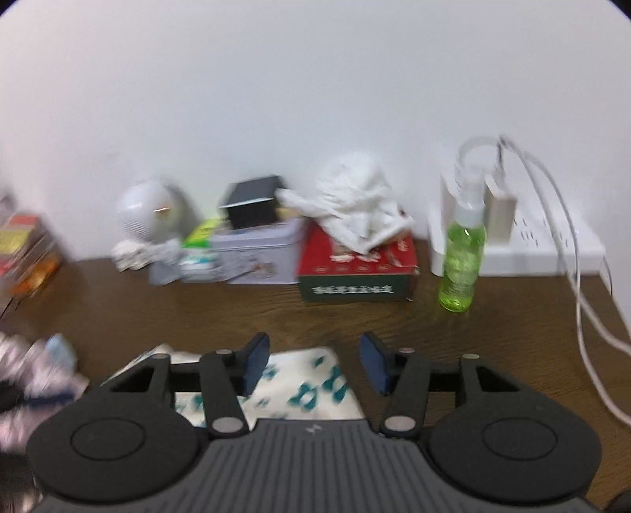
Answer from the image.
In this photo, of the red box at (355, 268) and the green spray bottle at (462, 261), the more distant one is the red box.
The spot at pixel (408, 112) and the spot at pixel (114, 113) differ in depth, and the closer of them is the spot at pixel (408, 112).
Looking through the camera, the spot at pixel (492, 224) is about 22.7 centimetres away.
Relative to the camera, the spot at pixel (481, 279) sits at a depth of 24.8 centimetres.
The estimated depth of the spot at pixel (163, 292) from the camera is 34.1 centimetres.
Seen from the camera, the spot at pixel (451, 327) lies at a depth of 22.0 centimetres.
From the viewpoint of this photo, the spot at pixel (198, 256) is 32.4 centimetres away.
